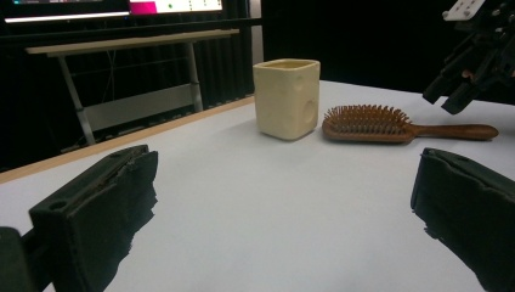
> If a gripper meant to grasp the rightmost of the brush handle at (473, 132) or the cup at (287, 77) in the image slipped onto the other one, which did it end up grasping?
the cup
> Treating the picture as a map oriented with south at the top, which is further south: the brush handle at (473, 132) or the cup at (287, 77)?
the cup
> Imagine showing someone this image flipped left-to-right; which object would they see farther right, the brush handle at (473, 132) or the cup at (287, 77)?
the cup
